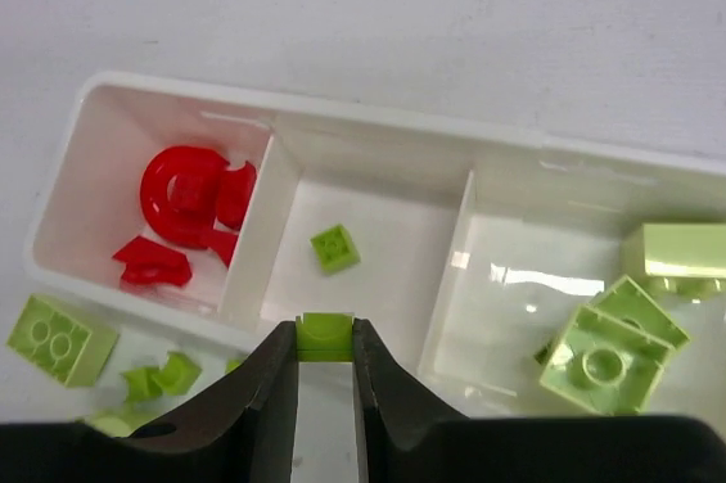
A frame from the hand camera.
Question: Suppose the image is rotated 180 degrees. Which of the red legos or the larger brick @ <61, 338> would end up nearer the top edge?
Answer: the larger brick

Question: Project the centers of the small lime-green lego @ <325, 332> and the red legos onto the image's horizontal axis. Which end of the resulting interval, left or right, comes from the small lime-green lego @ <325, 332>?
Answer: right

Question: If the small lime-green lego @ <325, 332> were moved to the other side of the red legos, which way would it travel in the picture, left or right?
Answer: left

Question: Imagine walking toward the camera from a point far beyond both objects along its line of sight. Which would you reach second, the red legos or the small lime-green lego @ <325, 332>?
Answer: the small lime-green lego

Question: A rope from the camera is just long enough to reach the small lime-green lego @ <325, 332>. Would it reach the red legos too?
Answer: no

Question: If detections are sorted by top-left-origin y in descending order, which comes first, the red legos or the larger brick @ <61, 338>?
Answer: the larger brick

